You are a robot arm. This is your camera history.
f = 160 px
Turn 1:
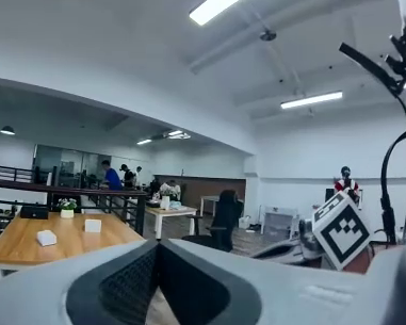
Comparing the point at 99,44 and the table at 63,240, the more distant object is the point at 99,44.
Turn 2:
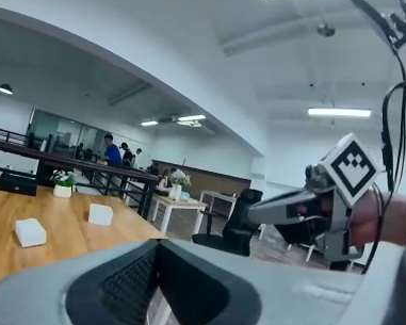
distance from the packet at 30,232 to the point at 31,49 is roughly 5.6 metres
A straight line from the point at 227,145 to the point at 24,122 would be 7.4 metres long.
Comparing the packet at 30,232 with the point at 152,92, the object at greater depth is the point at 152,92.
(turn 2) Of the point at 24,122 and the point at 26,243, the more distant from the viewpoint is the point at 24,122.
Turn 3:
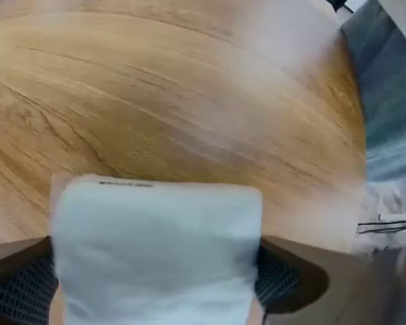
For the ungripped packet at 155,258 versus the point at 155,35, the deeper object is the point at 155,35.
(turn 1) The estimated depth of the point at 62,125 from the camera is 4.4 metres.
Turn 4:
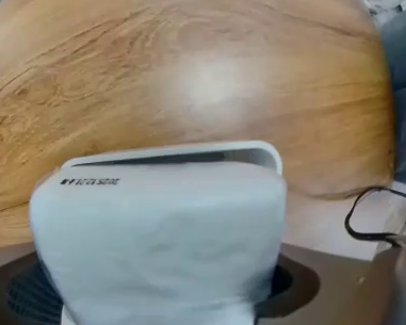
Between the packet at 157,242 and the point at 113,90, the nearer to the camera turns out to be the packet at 157,242.
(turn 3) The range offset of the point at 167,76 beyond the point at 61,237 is 0.1 metres.
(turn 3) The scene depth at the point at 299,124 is 0.2 metres.
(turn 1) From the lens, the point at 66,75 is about 1.4 metres away.
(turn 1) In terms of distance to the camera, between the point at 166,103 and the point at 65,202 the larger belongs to the point at 166,103.
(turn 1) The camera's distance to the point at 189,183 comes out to 6.4 metres.
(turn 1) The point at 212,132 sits 3.4 metres from the camera.
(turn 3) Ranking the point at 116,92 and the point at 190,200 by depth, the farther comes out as the point at 116,92.
